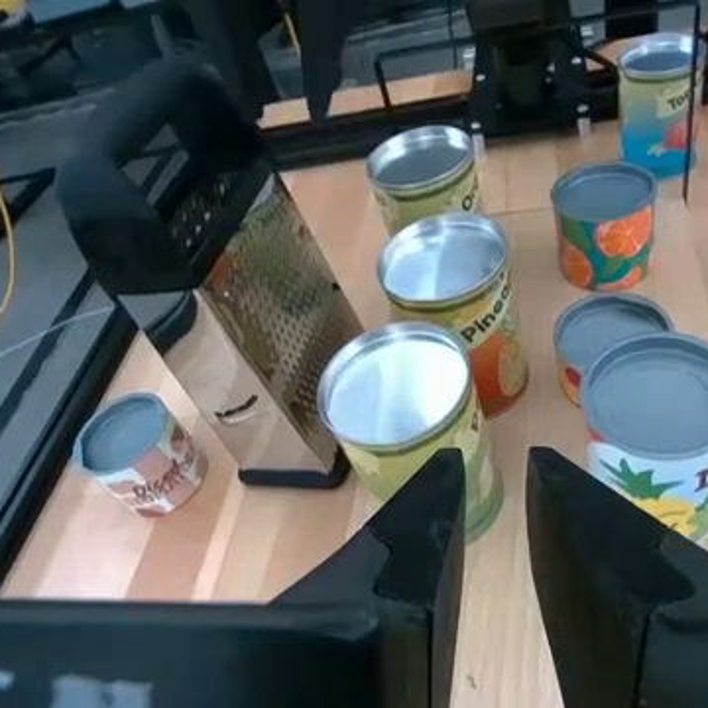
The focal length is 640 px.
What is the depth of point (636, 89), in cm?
50.7
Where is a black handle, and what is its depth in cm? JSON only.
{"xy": [124, 236], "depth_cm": 28.5}
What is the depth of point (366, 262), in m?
0.571
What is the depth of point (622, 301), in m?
0.367
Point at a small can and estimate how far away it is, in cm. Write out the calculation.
Location: (136, 453)
Endpoints: (102, 407), (177, 506)
Size in pixels = sqrt((177 - 102)^2 + (506 - 407)^2) = 124 px
True size ≈ 8.6 cm
Depth = focal length * true size / size in pixels = 640 * 8.6 / 124 = 44.4 cm
